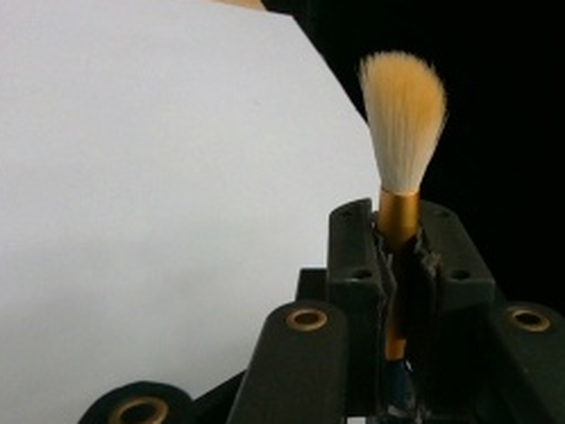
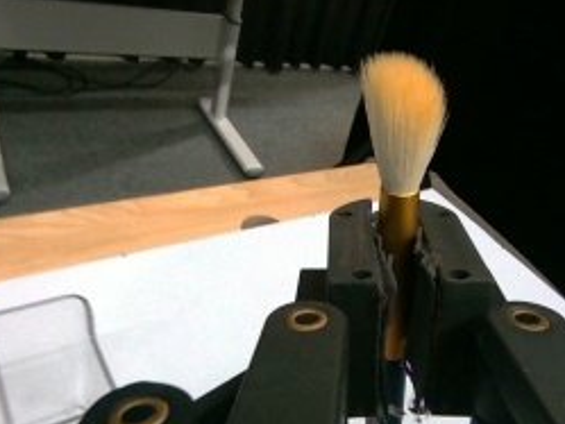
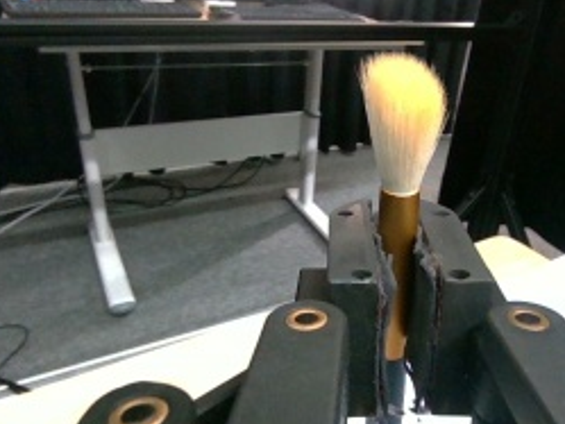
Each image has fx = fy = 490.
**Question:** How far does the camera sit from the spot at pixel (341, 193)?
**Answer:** Looks like 2147 millimetres.

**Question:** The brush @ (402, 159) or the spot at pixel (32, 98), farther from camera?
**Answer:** It's the spot at pixel (32, 98).

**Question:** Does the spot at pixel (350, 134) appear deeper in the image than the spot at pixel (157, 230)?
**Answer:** Yes.

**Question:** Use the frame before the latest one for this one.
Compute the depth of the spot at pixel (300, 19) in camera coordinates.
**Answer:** Around 2385 millimetres.

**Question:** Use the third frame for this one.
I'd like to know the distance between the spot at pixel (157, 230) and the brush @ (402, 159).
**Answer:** Estimated: 1808 millimetres.

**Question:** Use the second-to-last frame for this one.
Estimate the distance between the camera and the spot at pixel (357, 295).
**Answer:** I'd estimate 78 millimetres.

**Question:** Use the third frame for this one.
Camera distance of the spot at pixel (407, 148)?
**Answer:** Looks like 87 millimetres.

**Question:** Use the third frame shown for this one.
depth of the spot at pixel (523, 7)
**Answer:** Approximately 1278 millimetres.

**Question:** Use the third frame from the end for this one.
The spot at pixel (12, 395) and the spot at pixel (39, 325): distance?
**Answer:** The distance is about 29 millimetres.

